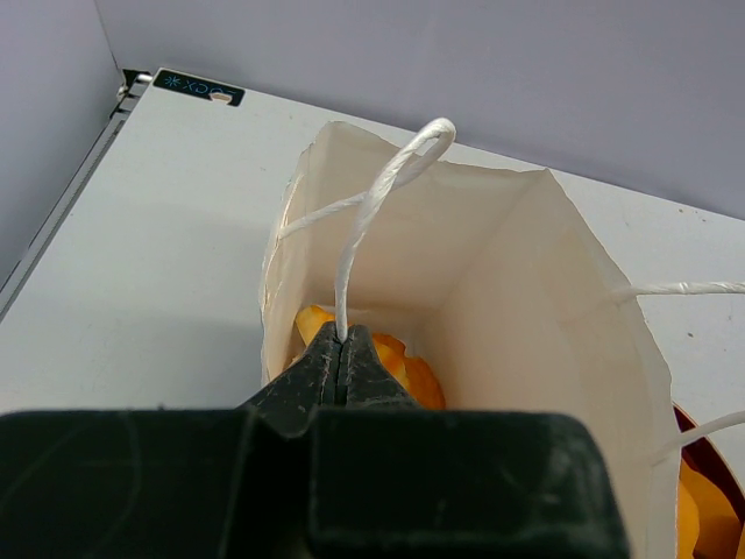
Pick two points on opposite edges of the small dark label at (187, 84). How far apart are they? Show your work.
Actual size ≈ 11.2 cm
Edges: (156, 77), (241, 98)
Apparent size = √((241 − 156)² + (98 − 77)²) = 88 px
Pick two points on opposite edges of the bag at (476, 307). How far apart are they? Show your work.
Actual size ≈ 18.5 cm
Edges: (281, 215), (670, 399)
Apparent size = √((670 − 281)² + (399 − 215)²) = 430 px
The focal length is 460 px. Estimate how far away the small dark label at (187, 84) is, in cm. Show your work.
Distance from the camera = focal length × actual size ÷ apparent size = 460 × 11.2 ÷ 88 = 58.5 cm
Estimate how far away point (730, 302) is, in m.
0.576
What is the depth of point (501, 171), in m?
0.237
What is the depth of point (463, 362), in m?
0.340
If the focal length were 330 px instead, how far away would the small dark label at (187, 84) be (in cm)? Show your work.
Distance from the camera = focal length × actual size ÷ apparent size = 330 × 11.2 ÷ 88 = 42.0 cm
